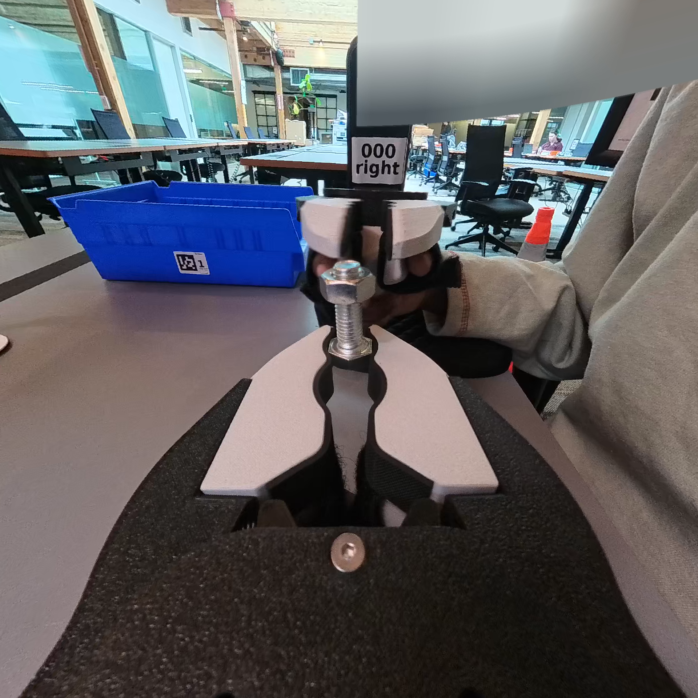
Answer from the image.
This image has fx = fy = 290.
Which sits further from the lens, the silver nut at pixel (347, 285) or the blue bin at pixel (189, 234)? In terms of distance to the camera, between the blue bin at pixel (189, 234) and the silver nut at pixel (347, 285) the larger belongs to the blue bin.
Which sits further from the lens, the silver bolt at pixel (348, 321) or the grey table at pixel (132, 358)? In terms of distance to the camera, between the grey table at pixel (132, 358) and the silver bolt at pixel (348, 321) the larger belongs to the grey table.
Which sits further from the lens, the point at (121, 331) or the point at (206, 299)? In terms of distance to the camera, between the point at (206, 299) and the point at (121, 331) the larger belongs to the point at (206, 299).
